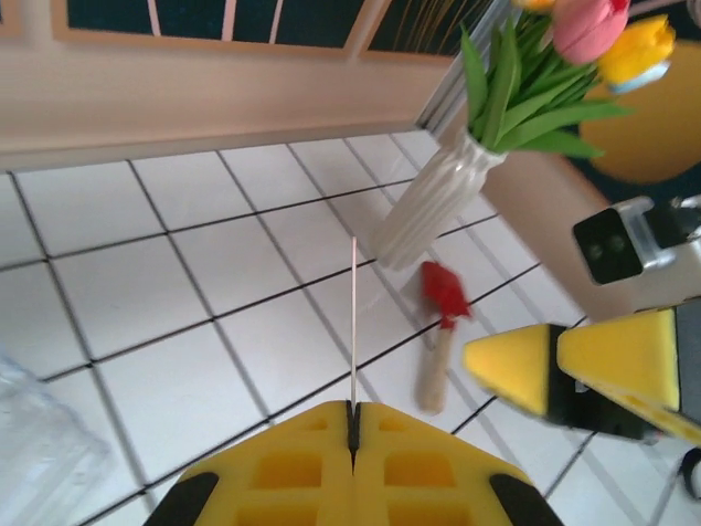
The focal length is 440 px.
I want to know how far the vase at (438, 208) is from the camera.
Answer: 43.8 cm
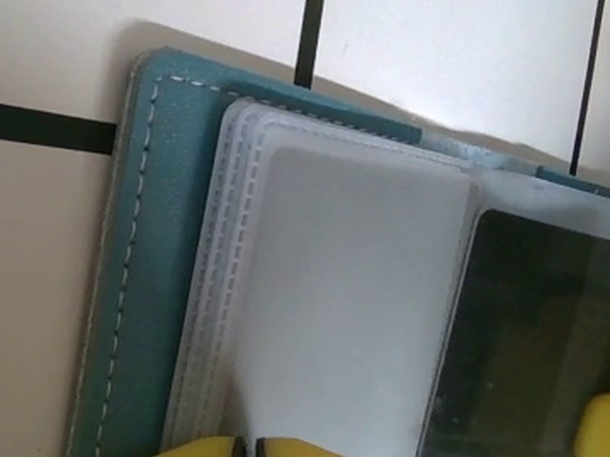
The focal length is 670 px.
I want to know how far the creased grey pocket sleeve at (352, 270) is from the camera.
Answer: 10.4 cm
